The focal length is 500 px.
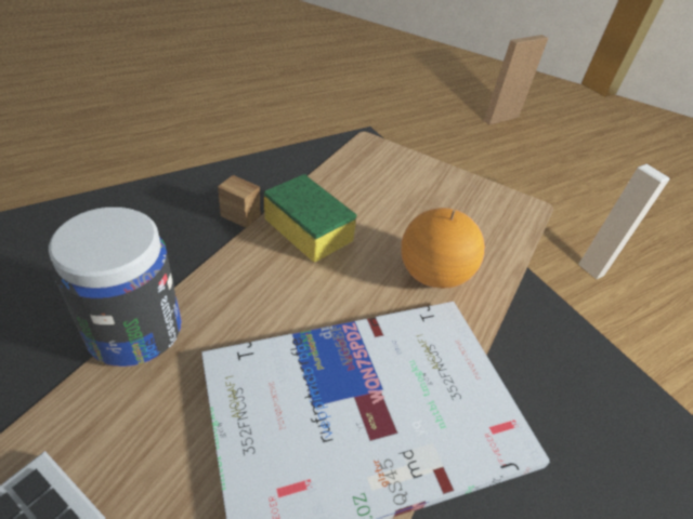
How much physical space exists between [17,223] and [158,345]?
23.6 cm

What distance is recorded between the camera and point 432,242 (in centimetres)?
44.5

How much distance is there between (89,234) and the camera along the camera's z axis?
0.346 meters

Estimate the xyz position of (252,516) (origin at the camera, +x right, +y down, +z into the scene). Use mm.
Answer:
(-60, 165, 319)

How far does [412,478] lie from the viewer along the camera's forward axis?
34.6 cm

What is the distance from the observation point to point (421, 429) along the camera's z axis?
1.223 ft

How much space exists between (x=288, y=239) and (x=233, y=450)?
0.754 feet

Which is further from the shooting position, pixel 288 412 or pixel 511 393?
pixel 511 393

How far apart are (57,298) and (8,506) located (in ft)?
0.609

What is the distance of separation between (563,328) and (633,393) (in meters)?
0.079

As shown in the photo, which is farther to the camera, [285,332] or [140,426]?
[285,332]

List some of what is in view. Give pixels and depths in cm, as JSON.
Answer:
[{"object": "block", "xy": [239, 201], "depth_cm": 50.6}, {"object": "sponge", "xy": [310, 216], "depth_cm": 49.2}, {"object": "jar", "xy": [117, 284], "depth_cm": 33.6}]

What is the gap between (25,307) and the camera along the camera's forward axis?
1.413 feet

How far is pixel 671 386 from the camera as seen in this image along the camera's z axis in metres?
1.493

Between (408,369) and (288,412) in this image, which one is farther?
(408,369)

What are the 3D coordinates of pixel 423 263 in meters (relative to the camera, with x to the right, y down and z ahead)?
(0.070, 0.003, 0.452)

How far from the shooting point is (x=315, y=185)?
529 mm

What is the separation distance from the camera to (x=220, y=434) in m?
0.355
